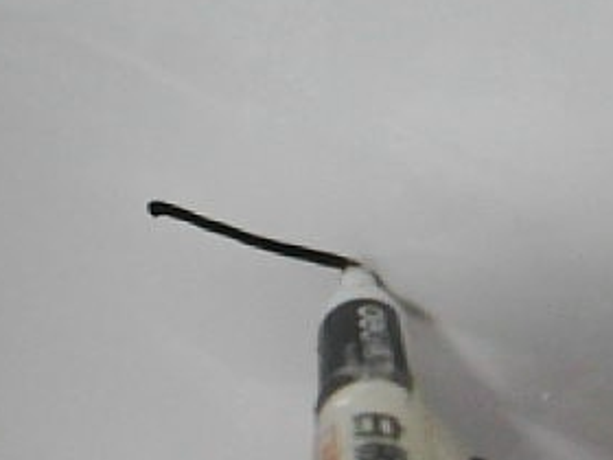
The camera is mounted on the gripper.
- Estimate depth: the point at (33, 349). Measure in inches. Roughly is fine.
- ~12 inches
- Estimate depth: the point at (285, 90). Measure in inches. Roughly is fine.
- ~8 inches
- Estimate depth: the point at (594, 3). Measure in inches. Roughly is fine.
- ~6 inches
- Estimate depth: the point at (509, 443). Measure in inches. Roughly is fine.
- ~8 inches
